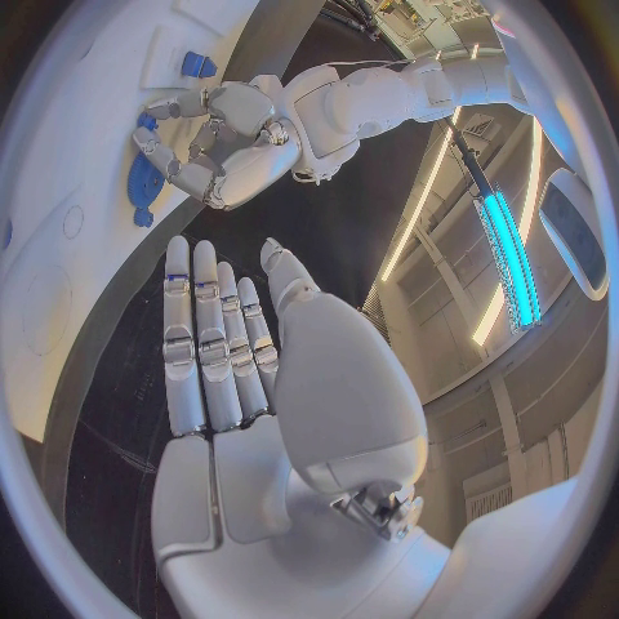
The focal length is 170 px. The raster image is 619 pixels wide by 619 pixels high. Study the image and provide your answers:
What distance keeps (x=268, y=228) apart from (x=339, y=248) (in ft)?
1.40

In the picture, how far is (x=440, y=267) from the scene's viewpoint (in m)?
1.78

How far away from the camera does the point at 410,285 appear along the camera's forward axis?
2532mm

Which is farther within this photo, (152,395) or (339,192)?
(339,192)

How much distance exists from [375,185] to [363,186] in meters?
0.09

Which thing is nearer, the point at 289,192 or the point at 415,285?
the point at 289,192

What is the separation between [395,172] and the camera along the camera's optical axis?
2.749 feet

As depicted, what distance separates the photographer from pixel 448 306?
2.02 metres

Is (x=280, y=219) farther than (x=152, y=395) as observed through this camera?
Yes

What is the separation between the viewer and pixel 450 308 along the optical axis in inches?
78.03

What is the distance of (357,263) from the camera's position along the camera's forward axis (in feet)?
3.54

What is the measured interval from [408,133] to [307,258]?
89.9 centimetres

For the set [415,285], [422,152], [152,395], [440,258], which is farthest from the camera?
[415,285]

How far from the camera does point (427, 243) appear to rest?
201.8 centimetres

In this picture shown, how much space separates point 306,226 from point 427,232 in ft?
7.82

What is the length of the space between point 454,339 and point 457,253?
95.5cm

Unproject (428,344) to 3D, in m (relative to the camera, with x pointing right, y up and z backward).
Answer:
(1.825, -0.425, -2.110)

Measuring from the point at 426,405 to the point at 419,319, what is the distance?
114.5cm

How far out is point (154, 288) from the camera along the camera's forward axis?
24.12 inches

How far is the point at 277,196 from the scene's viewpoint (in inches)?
31.20

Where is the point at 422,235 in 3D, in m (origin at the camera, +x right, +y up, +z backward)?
(1.746, 0.858, -2.101)

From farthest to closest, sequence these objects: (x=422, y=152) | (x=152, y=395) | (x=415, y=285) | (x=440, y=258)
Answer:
(x=415, y=285), (x=440, y=258), (x=422, y=152), (x=152, y=395)

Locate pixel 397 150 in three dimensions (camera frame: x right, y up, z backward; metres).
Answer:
(0.562, 0.752, -0.773)
